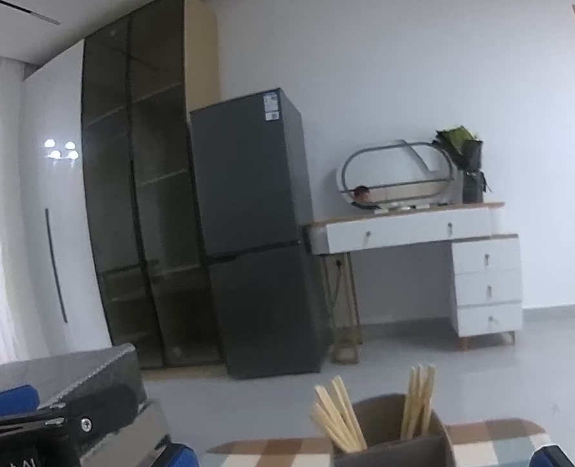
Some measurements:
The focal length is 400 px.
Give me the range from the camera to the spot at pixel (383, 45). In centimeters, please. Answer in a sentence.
The estimated depth of the spot at pixel (383, 45) from the camera is 221.3cm.
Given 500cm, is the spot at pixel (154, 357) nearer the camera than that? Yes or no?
Yes
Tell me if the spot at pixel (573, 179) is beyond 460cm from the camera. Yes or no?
No
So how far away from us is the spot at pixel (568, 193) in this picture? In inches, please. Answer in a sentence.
The spot at pixel (568, 193) appears at a camera distance of 76.7in.
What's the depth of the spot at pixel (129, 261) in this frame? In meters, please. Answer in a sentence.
From the viewpoint of this photo, the spot at pixel (129, 261) is 2.167m away.
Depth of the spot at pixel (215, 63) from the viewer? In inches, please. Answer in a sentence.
The estimated depth of the spot at pixel (215, 63) from the camera is 95.7in.
